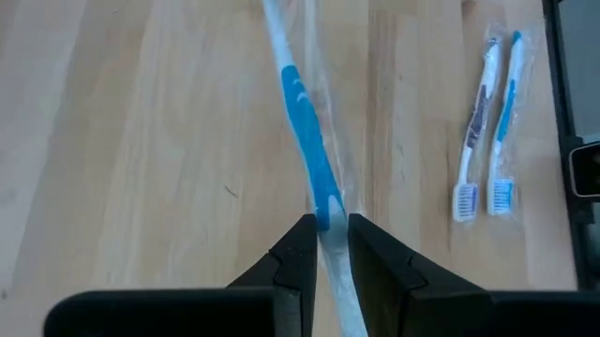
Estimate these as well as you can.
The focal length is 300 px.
whats the distance gripper tips -> the toothbrush seen at (x=465, y=192)
(Unit: cm) Answer in a sentence.
That's about 17.7 cm.
